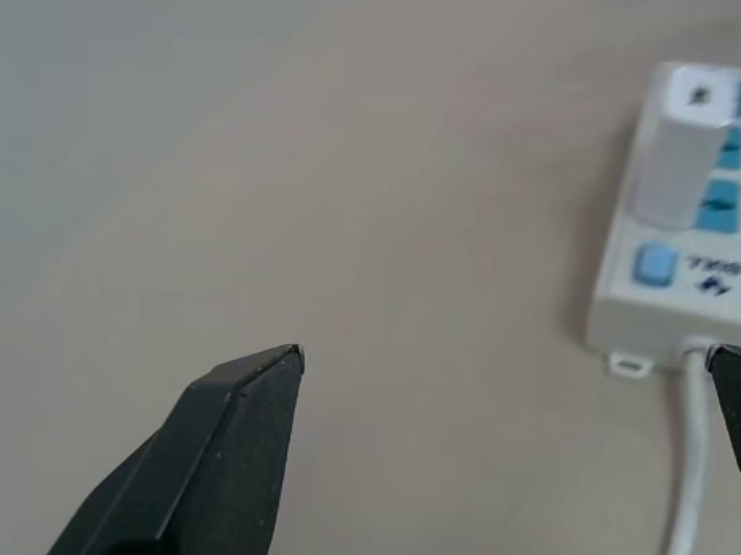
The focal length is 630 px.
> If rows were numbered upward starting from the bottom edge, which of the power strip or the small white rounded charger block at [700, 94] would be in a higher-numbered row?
the small white rounded charger block
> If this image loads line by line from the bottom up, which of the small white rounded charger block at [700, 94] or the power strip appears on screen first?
the power strip
